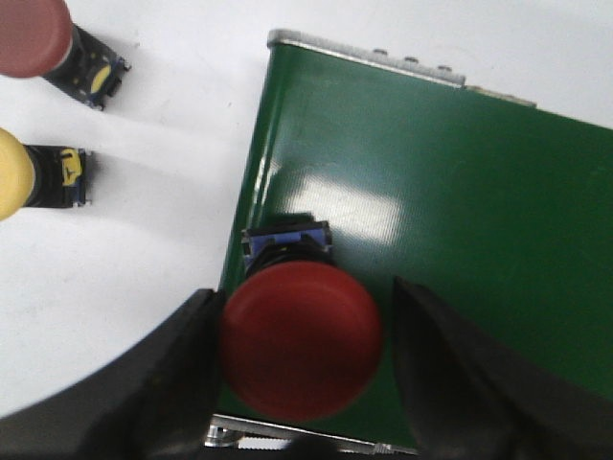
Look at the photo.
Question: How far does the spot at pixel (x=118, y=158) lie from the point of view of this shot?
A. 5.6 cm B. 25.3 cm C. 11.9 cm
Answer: B

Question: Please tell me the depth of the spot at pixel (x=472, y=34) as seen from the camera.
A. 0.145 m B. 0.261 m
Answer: B

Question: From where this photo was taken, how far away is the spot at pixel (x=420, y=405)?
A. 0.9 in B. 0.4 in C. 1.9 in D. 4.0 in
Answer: D

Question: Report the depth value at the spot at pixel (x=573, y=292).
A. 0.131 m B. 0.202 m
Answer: B

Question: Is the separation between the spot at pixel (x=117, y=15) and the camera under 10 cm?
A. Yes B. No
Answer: B

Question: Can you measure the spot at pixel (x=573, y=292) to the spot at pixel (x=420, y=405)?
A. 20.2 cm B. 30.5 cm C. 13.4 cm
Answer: C

